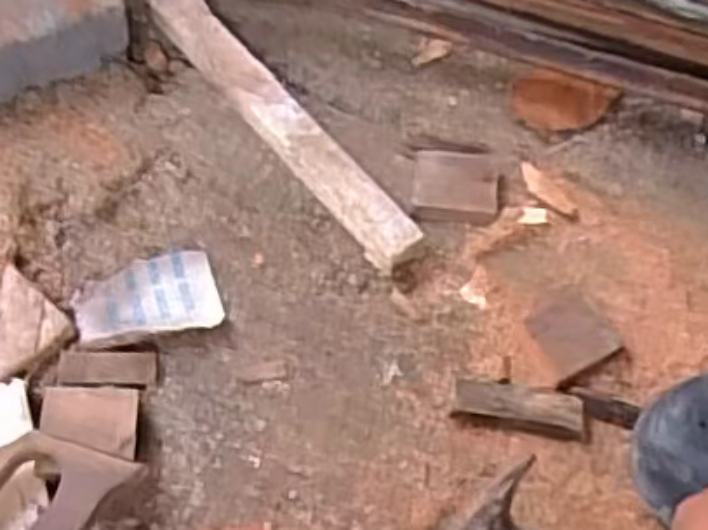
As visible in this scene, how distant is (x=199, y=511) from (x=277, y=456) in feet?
0.20

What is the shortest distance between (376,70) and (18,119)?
0.930ft

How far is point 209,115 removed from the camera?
771 mm

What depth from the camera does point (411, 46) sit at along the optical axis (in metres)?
0.83

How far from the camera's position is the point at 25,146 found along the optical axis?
740 mm

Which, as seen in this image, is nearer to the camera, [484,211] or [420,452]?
[420,452]

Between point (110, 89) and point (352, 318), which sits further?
point (110, 89)

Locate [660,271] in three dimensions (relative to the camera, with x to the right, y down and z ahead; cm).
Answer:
(21.6, 0.5, 73.1)

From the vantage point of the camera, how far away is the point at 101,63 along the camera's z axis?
780mm

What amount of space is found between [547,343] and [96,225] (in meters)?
0.33

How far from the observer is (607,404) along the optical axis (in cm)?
66.6

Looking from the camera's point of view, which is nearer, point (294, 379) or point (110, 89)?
point (294, 379)

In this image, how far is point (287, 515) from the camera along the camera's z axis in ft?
2.05

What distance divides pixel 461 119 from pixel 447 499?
30.3 centimetres

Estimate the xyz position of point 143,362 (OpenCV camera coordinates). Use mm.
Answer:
(-141, 65, 671)

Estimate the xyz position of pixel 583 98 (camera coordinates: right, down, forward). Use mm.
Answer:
(180, -131, 810)

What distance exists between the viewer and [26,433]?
620mm

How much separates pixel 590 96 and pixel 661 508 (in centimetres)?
33.7

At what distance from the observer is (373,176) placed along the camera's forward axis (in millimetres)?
740

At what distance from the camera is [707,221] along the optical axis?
2.502 feet

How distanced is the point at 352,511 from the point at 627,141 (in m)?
0.37
